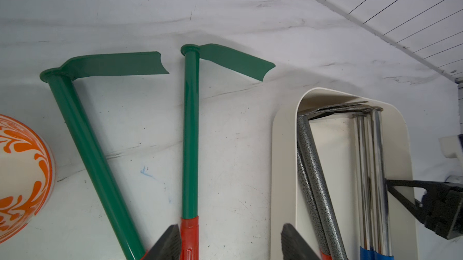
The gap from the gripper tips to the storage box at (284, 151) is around 192 millimeters.
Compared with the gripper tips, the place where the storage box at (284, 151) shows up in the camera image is higher.
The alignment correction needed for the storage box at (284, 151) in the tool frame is 91 millimeters to the right and 54 millimeters down.
